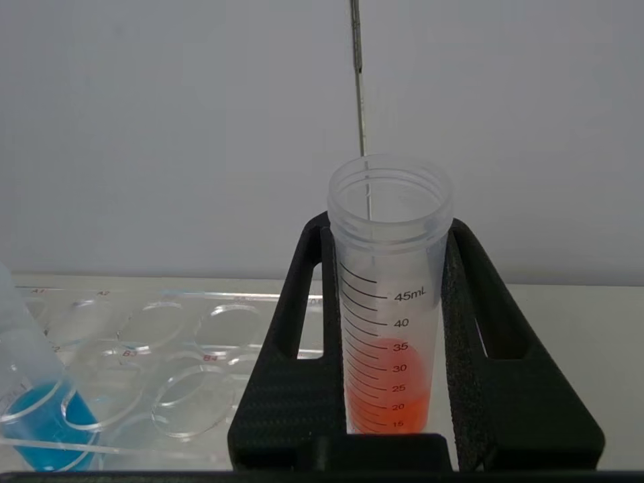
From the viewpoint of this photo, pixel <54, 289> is fifteen inches away.
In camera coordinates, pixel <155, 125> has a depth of eleven inches.
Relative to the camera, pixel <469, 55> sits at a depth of nine inches.
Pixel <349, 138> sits eleven inches from the camera.
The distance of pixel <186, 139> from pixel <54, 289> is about seven inches.
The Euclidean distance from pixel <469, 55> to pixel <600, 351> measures eight inches.
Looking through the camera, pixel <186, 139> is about eleven inches away.
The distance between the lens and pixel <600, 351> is ten inches.
